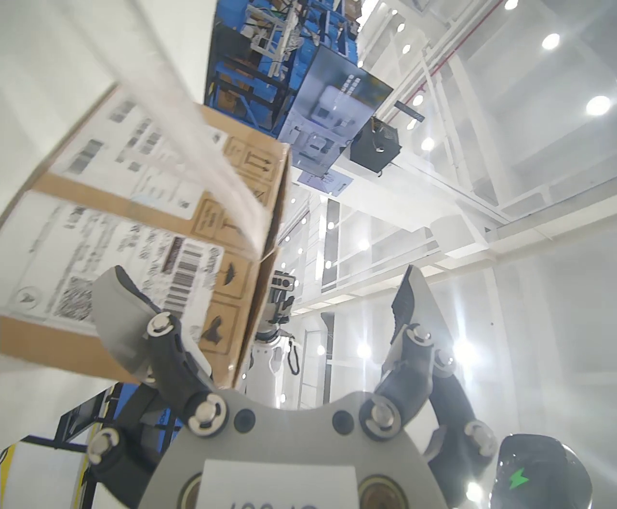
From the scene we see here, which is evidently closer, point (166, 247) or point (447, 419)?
point (447, 419)

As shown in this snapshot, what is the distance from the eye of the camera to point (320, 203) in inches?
249.05

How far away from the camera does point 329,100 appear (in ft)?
7.513

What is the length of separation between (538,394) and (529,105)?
4.755m

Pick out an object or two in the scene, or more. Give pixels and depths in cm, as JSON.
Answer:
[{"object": "box", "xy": [145, 216], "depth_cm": 15.9}]

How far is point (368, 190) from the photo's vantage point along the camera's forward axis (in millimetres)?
4165

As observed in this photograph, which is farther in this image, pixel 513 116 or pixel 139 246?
pixel 513 116

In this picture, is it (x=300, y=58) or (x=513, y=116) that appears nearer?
(x=300, y=58)

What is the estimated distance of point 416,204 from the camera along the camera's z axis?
4320mm

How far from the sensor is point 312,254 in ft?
21.370

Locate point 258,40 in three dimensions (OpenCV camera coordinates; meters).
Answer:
(-0.404, -2.436, 2.445)

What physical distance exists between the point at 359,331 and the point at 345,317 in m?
0.501

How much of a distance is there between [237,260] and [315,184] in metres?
4.195

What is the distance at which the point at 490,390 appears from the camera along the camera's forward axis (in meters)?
3.810

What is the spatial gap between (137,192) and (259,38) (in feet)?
10.980

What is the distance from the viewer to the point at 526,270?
3.879 metres

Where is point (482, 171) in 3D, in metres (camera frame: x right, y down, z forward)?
(3.541, -1.649, 4.161)

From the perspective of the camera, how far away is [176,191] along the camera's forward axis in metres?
0.174
